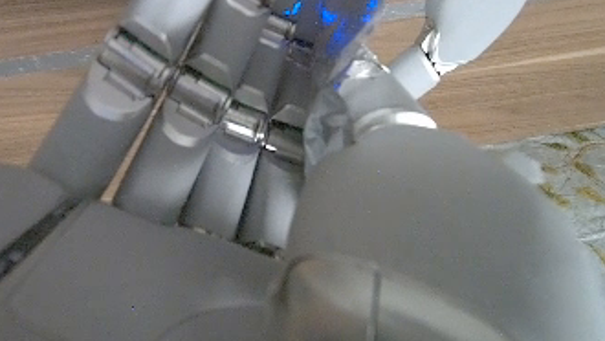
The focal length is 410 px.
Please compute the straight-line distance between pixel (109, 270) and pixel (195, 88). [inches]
2.1 in
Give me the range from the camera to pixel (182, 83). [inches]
4.0 in
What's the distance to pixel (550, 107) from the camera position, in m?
0.633 m
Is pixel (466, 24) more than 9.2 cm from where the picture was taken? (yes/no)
yes
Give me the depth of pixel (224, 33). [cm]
10.3 cm
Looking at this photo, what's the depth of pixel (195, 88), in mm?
103 mm
